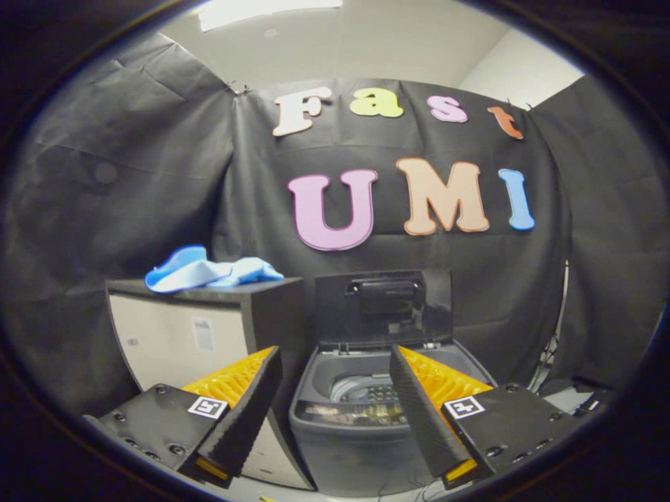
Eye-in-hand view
Quick one: depth of the spot at <503, 366>? Roughly is fine. Answer: I'd say 0.68 m.
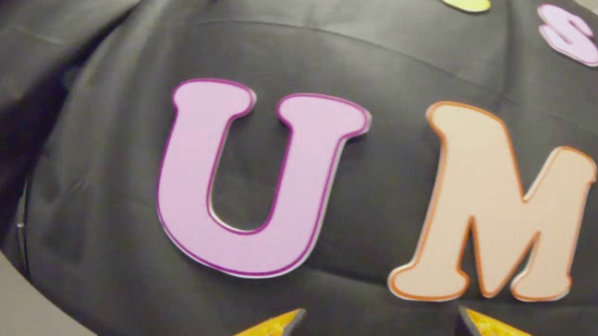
Quick one: depth of the spot at <238, 30>? Roughly is fine. Answer: I'd say 0.48 m.
